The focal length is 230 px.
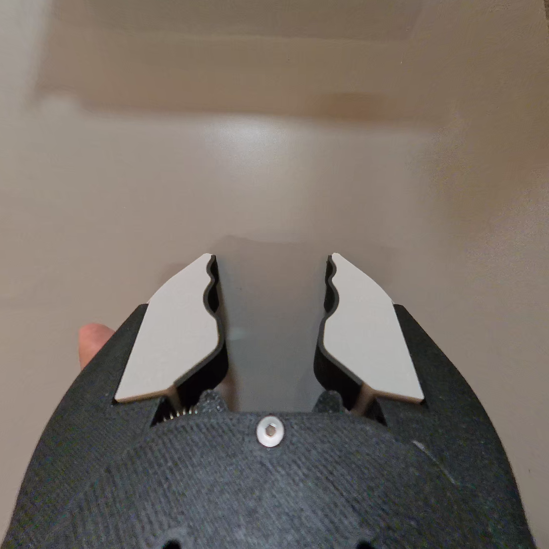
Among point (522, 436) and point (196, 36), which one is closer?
point (522, 436)

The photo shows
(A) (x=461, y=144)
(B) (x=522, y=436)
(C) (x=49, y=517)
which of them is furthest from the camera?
(A) (x=461, y=144)

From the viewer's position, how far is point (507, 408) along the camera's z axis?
132mm

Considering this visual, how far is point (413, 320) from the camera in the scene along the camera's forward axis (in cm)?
8.3

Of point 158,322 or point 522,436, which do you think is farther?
point 522,436

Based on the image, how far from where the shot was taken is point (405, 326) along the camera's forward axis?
81mm

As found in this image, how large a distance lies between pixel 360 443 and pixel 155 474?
0.041m

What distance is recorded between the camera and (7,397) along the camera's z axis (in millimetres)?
131

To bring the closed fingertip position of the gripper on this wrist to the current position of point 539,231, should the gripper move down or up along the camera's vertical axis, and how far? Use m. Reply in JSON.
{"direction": "up", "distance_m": 0.018}

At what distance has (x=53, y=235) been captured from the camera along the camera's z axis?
0.146m

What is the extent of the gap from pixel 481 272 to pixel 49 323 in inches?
10.46

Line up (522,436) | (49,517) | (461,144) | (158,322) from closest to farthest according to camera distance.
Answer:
(49,517) → (158,322) → (522,436) → (461,144)

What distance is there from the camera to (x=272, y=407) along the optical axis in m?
0.132

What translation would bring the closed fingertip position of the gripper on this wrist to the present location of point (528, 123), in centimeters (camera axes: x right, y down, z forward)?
(17.8, -9.6, 1.6)

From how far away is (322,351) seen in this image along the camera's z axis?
0.072 meters

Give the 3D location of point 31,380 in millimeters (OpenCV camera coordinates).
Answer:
(-139, 61, 132)

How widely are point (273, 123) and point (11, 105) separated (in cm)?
18.2

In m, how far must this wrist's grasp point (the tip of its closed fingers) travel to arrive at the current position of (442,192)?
0.122

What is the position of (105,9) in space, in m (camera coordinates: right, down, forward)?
(-0.127, -0.199, 0.173)

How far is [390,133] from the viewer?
6.27 inches

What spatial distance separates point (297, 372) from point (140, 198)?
0.485ft

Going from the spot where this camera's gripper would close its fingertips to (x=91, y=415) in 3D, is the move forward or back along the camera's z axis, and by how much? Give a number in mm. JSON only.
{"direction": "back", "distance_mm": 88}

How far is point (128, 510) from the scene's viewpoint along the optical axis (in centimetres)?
4.0

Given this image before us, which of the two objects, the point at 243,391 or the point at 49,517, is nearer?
the point at 49,517

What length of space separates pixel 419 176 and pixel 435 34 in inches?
4.59

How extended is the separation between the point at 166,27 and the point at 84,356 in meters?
0.231

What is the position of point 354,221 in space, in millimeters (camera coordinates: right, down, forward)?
(52, -34, 149)
